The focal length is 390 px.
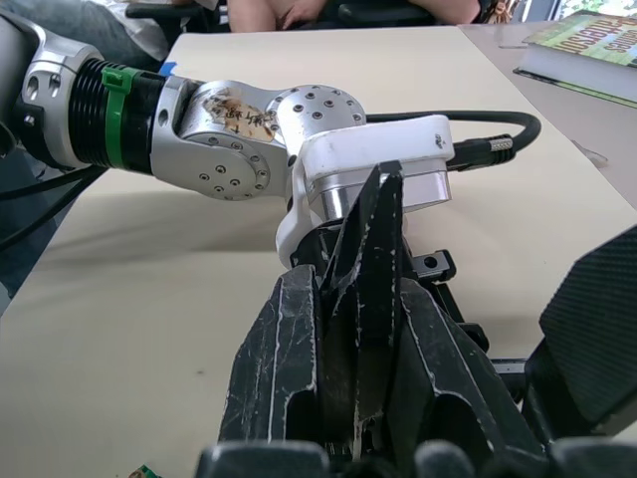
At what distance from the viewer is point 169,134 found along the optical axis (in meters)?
0.19

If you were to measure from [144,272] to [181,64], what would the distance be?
34.1cm

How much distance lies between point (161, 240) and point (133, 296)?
44 mm

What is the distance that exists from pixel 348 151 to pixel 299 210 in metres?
0.04

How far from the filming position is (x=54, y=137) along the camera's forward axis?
19.1 centimetres

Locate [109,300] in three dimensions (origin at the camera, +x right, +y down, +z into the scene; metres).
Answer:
(-0.117, 0.033, 0.213)

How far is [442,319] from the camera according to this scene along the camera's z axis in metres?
0.07

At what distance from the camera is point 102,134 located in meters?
0.19

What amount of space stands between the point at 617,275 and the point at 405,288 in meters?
0.04

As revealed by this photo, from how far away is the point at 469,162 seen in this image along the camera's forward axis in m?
0.15

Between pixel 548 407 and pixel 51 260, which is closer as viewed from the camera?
pixel 548 407

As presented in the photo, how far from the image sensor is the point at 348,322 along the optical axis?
7.1 cm

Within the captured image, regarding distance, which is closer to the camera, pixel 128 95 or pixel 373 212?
pixel 373 212

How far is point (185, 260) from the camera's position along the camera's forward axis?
234mm

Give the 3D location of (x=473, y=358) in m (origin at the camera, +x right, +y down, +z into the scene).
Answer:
(0.026, 0.020, 0.066)

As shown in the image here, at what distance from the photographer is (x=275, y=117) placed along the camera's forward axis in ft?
0.67

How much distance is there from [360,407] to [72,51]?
21.3cm

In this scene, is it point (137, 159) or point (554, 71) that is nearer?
point (137, 159)

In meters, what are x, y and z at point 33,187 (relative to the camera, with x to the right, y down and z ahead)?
(-0.176, -0.032, 0.233)

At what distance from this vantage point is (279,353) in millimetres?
62

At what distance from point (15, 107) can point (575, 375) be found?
0.24 meters

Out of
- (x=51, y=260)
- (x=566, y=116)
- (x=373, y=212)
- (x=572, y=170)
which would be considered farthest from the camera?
(x=566, y=116)

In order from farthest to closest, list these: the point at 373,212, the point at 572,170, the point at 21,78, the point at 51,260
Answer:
the point at 572,170 > the point at 51,260 > the point at 21,78 > the point at 373,212
